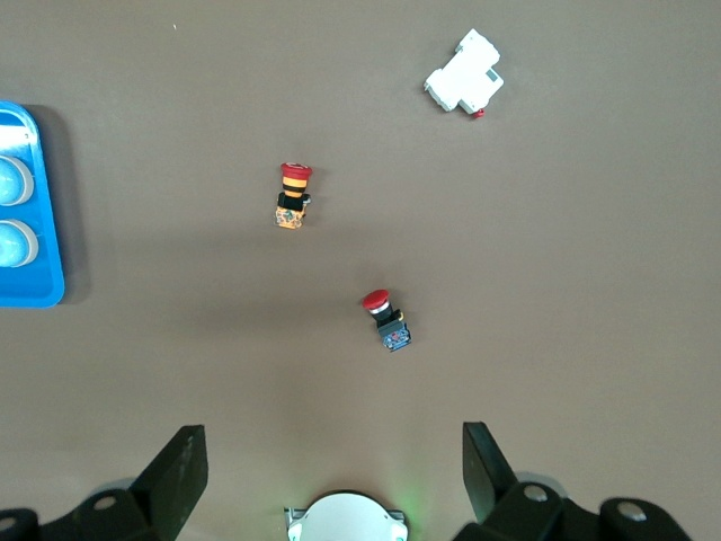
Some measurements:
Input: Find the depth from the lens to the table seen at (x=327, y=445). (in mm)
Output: 661
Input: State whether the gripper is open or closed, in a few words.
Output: The gripper is open.
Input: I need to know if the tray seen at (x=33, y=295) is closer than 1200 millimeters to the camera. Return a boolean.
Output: True
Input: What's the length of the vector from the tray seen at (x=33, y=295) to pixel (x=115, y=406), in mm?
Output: 199
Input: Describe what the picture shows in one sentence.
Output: Black gripper fingers reach over a plain grey-brown surface holding two small red-topped figures, a white object with a red tip, and part of a blue tray with two round blue items on it.
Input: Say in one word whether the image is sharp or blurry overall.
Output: Sharp
